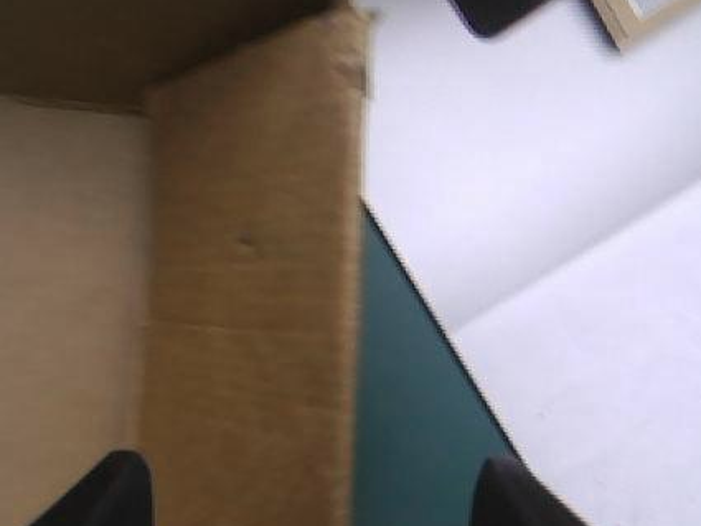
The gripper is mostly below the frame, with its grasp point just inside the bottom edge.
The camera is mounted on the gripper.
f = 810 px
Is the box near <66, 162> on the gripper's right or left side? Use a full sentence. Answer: Aligning the TCP with the box near <66, 162> requires a shift to the left.
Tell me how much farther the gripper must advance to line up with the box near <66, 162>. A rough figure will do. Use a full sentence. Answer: Along the tool axis, the box near <66, 162> sits beyond the tool tip by 18 cm.
